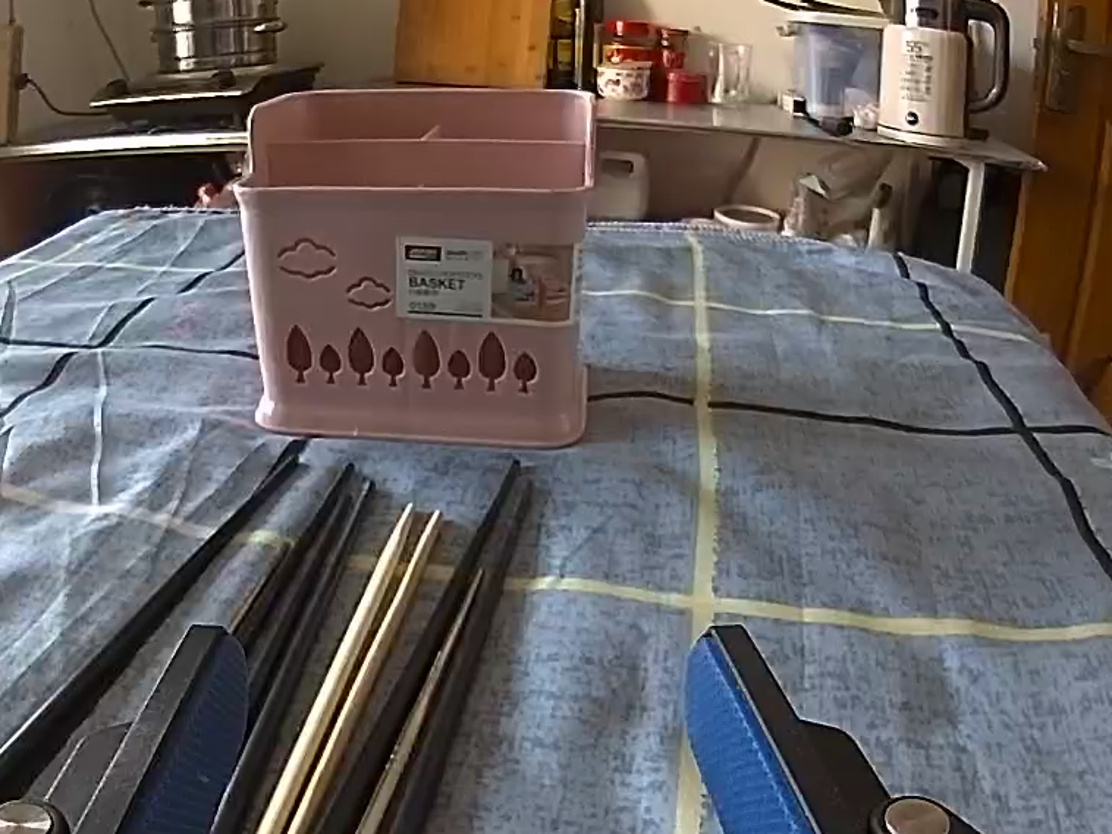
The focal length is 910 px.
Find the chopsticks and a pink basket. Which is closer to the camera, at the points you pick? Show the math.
Chopsticks: at (348, 724), depth ≈ 23.2 cm
Pink basket: at (420, 285), depth ≈ 36.6 cm
Compare the depths: 23.2 < 36.6
Answer: chopsticks
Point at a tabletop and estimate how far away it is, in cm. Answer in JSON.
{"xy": [905, 548], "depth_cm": 29.5}
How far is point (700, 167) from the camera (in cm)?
170.0
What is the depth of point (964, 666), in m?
0.241
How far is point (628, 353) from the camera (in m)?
0.468
